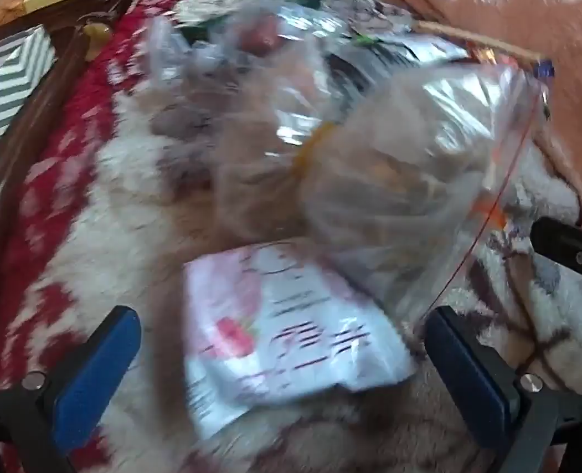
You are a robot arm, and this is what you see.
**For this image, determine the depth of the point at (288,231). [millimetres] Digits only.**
116

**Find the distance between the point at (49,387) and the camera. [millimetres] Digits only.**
60

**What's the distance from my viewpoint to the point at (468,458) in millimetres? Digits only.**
96

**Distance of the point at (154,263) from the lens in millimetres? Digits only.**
131

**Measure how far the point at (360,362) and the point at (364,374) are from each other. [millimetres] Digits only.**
4

